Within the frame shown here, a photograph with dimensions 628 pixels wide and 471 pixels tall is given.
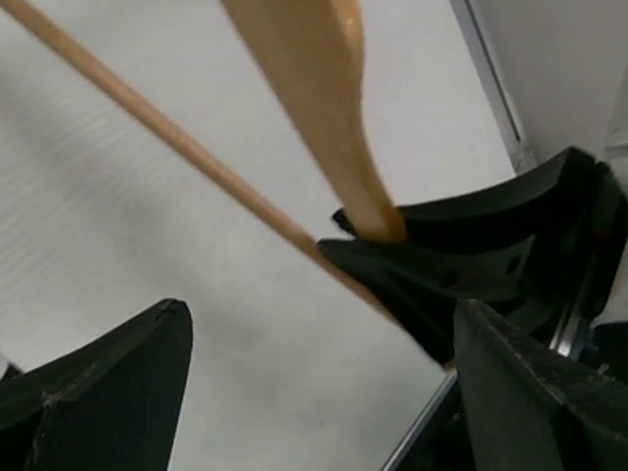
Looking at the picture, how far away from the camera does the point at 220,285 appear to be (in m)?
0.382

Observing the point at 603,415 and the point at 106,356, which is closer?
the point at 603,415

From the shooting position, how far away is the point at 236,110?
0.389 metres

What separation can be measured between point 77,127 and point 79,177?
2.5 centimetres

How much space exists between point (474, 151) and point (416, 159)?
0.267ft

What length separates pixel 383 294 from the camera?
276mm

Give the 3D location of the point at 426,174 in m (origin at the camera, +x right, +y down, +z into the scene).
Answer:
(0.092, -0.050, 0.509)

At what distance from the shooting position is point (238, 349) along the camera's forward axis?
38.9cm

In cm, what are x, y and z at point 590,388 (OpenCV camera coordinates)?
(3.9, 2.2, 8.7)

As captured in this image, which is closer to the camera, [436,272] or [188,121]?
[436,272]

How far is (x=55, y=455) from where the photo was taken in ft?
0.266

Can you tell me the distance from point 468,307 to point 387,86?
36.8 cm

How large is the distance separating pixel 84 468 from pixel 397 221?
0.610 ft

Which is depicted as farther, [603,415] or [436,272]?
[436,272]

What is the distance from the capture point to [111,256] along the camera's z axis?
0.337 m

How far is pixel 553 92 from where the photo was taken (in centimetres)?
61.4

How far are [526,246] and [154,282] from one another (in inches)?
8.64

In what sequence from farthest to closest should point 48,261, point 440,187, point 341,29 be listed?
point 440,187 → point 48,261 → point 341,29

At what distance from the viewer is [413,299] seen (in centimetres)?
26.1

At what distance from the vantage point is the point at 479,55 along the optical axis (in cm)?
57.8

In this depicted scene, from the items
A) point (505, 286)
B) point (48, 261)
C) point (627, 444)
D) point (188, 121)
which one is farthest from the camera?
point (188, 121)

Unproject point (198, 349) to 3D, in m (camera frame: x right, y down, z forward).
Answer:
(-0.067, 0.067, 0.371)

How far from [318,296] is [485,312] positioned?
1.010 feet
